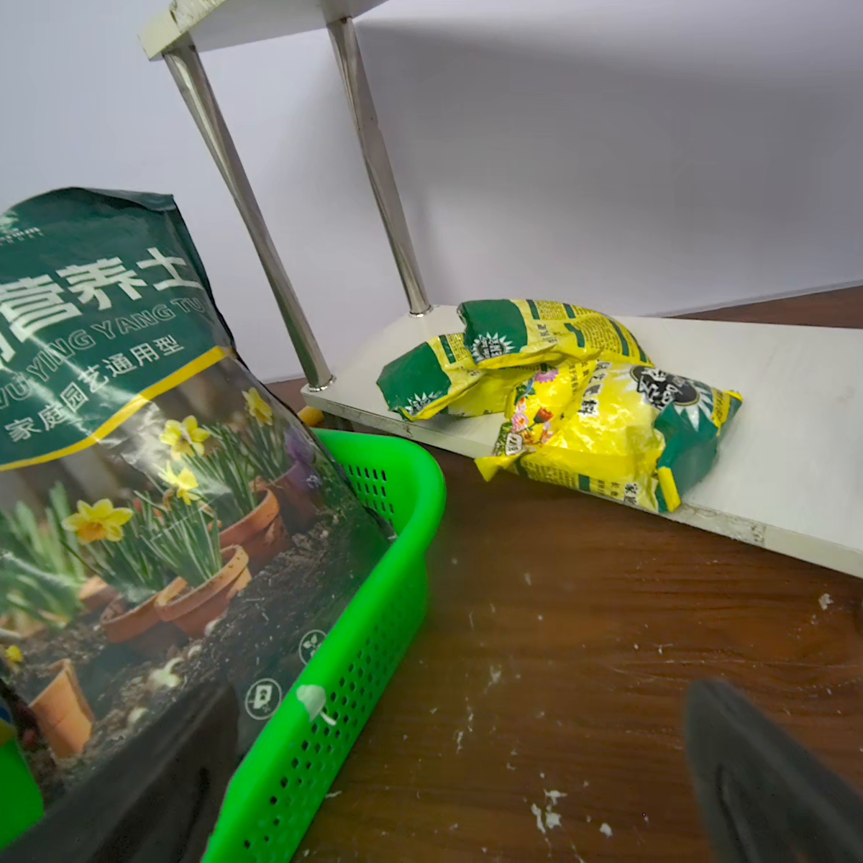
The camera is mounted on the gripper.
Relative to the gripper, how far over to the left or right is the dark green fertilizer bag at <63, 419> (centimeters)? left 18.5 centimeters
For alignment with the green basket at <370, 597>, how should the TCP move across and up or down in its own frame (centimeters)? left 3.1 centimeters, then down 8.4 centimeters
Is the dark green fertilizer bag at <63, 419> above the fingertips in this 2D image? yes
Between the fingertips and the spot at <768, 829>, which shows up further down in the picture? the spot at <768, 829>
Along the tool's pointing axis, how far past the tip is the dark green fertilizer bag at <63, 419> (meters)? 0.153 meters
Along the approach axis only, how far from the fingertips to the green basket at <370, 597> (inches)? 4.5 inches
